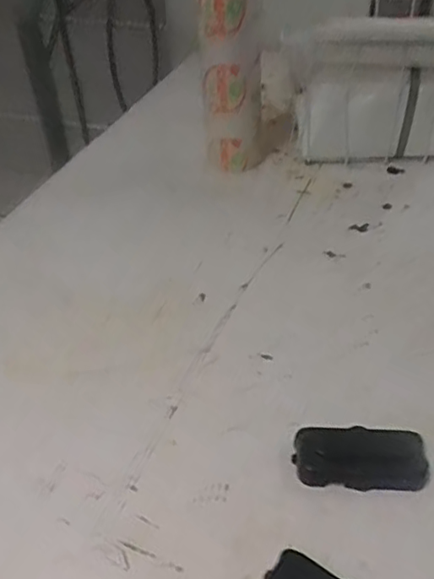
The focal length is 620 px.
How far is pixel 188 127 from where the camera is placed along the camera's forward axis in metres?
0.899

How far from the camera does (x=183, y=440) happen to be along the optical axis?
0.565 m

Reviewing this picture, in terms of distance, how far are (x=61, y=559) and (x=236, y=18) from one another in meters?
0.648

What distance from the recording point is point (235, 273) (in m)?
0.753

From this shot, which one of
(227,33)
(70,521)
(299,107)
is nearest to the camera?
(70,521)

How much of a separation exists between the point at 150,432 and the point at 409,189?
0.543 m

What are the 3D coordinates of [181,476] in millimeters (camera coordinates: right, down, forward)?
(-31, 162, 539)

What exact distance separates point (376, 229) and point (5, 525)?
0.537m

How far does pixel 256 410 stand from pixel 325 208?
35.2 cm

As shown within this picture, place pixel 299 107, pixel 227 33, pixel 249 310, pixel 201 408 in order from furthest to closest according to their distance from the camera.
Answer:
pixel 299 107
pixel 227 33
pixel 249 310
pixel 201 408

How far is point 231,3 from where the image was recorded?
769mm

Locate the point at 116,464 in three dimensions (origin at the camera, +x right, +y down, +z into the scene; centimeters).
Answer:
(-9.0, 15.6, 55.1)

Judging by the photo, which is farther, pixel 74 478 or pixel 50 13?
pixel 50 13

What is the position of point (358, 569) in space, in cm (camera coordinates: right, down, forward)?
(10.4, 20.6, 46.5)

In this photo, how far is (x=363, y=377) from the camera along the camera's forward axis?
60.0cm

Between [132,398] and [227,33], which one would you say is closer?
[132,398]

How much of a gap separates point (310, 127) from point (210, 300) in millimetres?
328

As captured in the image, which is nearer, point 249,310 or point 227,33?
point 249,310

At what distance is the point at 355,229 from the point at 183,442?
1.256 feet

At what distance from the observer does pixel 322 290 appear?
2.350 ft

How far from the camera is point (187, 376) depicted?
63.0 cm

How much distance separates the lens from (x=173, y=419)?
0.584m

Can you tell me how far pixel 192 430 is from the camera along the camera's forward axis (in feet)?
1.879
